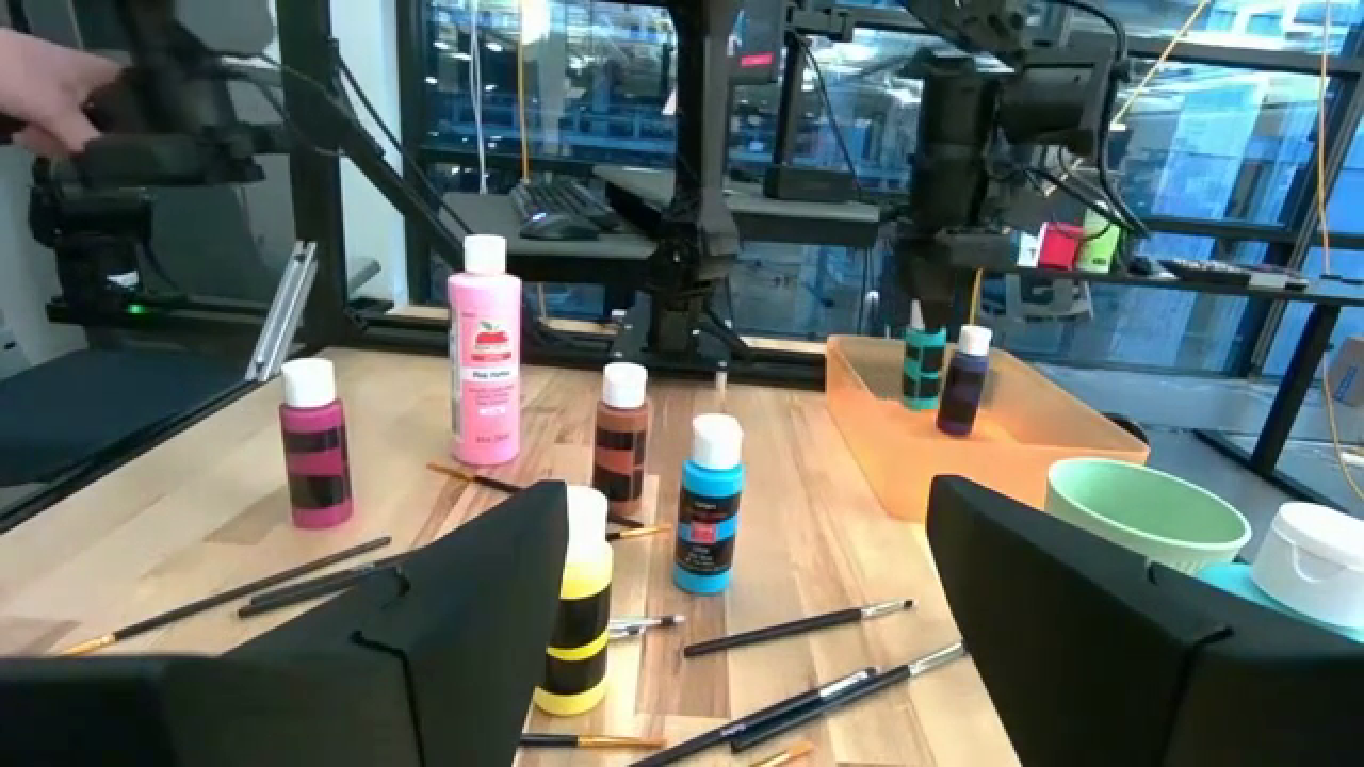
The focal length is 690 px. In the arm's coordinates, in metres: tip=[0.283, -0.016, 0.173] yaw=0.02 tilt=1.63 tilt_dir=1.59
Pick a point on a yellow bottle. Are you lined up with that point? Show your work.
Yellow bottle: pixel (570, 691)
Going straight down, the gripper lands: below the picture
Offset right in the picture ≈ -0.049 m
Offset up in the picture ≈ 0.145 m
Picture right, in the arm's axes = (cos(yaw), sin(yaw)) = (cos(0.02), sin(0.02)) = (1.000, 0.020)
Picture up, in the arm's axes = (-sin(yaw), cos(yaw)) = (-0.020, 1.000)
Move = offset right × picture right + offset up × picture up = -0.049 × (1.000, 0.020) + 0.145 × (-0.020, 1.000) = (-0.052, 0.144) m
Goal = tip + move = (0.283, -0.016) + (-0.052, 0.144) = (0.231, 0.128) m
Distance to move = √((-0.052)² + 0.144²) = 0.153 m
Lined up (within 0.02 m)? 0.153 ≥ 0.02, so no
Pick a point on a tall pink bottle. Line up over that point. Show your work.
Tall pink bottle: pixel (484, 288)
Going straight down, the gripper lands: below the picture
Offset right in the picture ≈ -0.150 m
Offset up in the picture ≈ 0.366 m
Picture right, in the arm's axes = (cos(yaw), sin(yaw)) = (cos(0.02), sin(0.02)) = (1.000, 0.020)
Picture up, in the arm's axes = (-sin(yaw), cos(yaw)) = (-0.020, 1.000)
Move = offset right × picture right + offset up × picture up = -0.150 × (1.000, 0.020) + 0.366 × (-0.020, 1.000) = (-0.157, 0.363) m
Goal = tip + move = (0.283, -0.016) + (-0.157, 0.363) = (0.126, 0.347) m
Distance to move = √((-0.157)² + 0.363²) = 0.395 m
Lined up already (within 0.02 m)? 0.395 ≥ 0.02, so no
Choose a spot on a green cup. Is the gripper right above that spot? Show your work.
Green cup: pixel (1119, 499)
Going straight down, the gripper lands: below the picture
Offset right in the picture ≈ 0.216 m
Offset up in the picture ≈ 0.218 m
Picture right, in the arm's axes = (cos(yaw), sin(yaw)) = (cos(0.02), sin(0.02)) = (1.000, 0.020)
Picture up, in the arm's axes = (-sin(yaw), cos(yaw)) = (-0.020, 1.000)
Move = offset right × picture right + offset up × picture up = 0.216 × (1.000, 0.020) + 0.218 × (-0.020, 1.000) = (0.212, 0.222) m
Goal = tip + move = (0.283, -0.016) + (0.212, 0.222) = (0.495, 0.206) m
Distance to move = √(0.212² + 0.222²) = 0.307 m
Lined up (within 0.02 m)? 0.307 ≥ 0.02, so no
